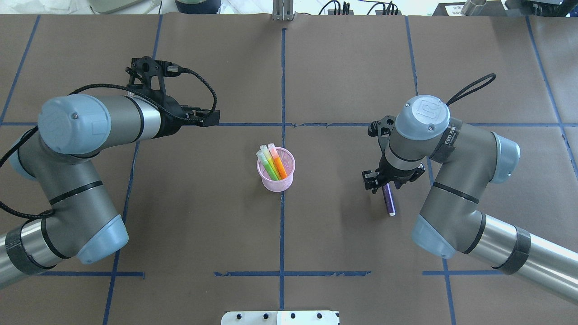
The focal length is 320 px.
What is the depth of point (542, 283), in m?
0.483
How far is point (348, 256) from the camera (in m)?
0.771
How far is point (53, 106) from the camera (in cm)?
38.9
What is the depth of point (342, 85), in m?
0.944
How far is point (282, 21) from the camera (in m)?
1.020
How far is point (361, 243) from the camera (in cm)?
78.6
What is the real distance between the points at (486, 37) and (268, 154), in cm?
83.1
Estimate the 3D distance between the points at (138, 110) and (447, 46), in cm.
93.7
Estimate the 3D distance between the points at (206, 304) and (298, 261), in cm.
23.5
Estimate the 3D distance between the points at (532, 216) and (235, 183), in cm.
77.4
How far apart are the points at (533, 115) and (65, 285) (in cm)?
131.4
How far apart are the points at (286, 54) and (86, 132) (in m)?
0.701
